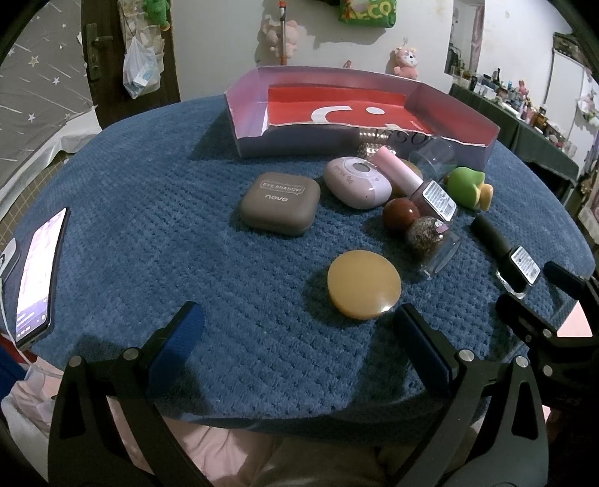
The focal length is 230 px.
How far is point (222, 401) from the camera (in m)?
0.082
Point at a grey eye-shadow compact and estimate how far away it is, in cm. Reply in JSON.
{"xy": [281, 203], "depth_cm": 14.3}
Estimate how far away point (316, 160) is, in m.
0.211
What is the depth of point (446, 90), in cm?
111.9
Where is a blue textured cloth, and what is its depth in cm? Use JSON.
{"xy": [157, 235], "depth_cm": 14.6}
